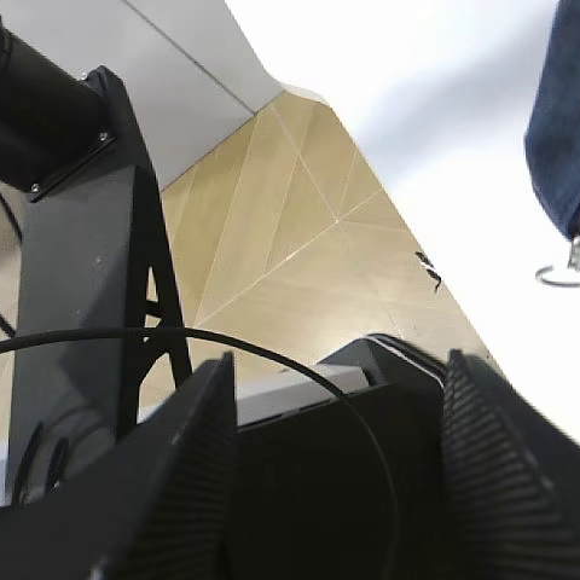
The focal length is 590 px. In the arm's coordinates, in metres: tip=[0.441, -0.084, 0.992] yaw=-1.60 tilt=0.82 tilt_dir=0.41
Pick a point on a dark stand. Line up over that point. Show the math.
Dark stand: at (74, 242)
Spot straight below the gripper: (494, 422)
Error right in the picture ≈ -0.325 m
Error up in the picture ≈ 0.151 m
Picture right, in the arm's axes = (cos(yaw), sin(yaw)) = (cos(-1.60), sin(-1.60)) = (-0.029, -1.000)
Picture up, in the arm's axes = (-sin(yaw), cos(yaw)) = (1.000, -0.029)
Move = error right × picture right + error up × picture up = -0.325 × (-0.029, -1.000) + 0.151 × (1.000, -0.029) = (0.160, 0.321) m
Target = tip + move = (0.441, -0.084) + (0.160, 0.321) = (0.601, 0.237) m
Length of the move = √(0.160² + 0.321²) = 0.359 m
Lined up already (within 0.02 m)? 0.359 ≥ 0.02, so no
